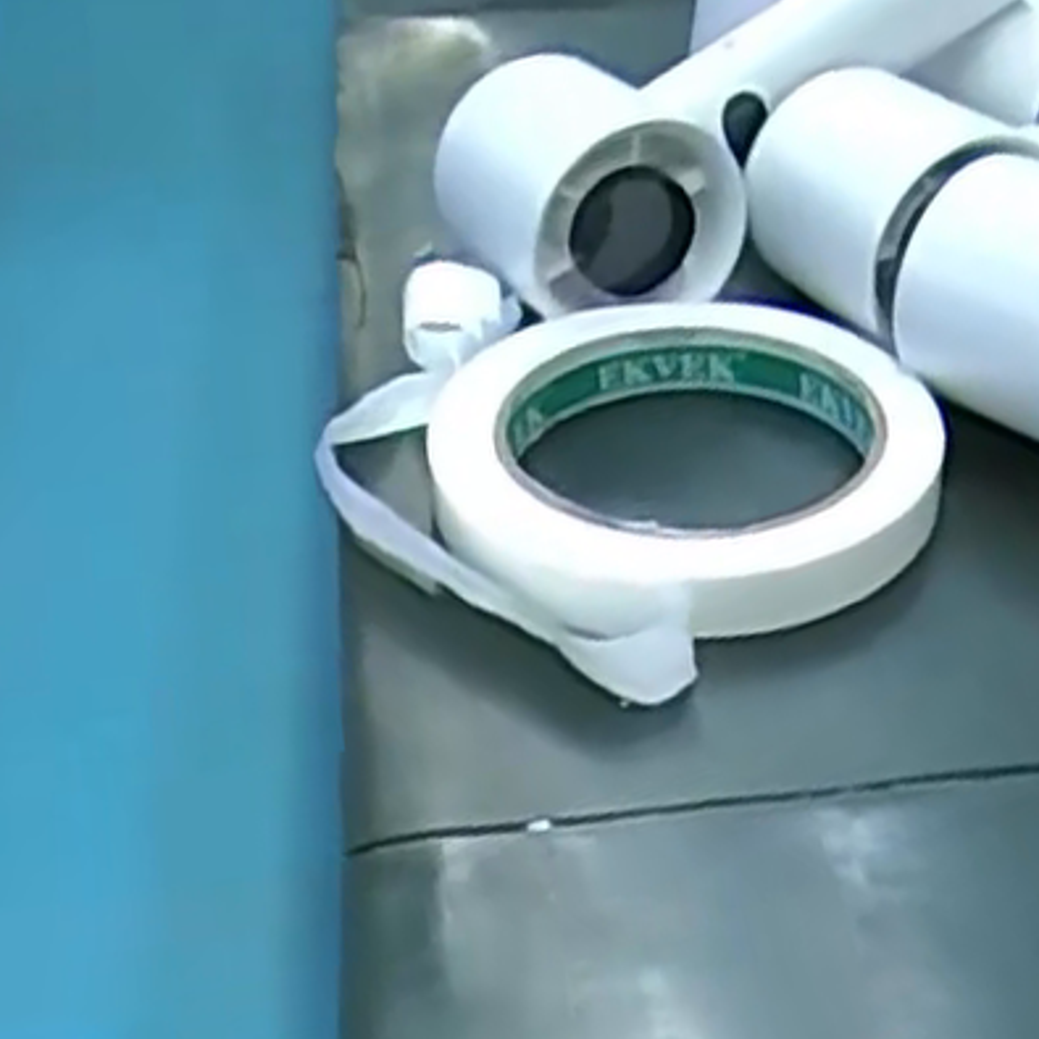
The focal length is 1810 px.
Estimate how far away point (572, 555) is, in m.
0.375
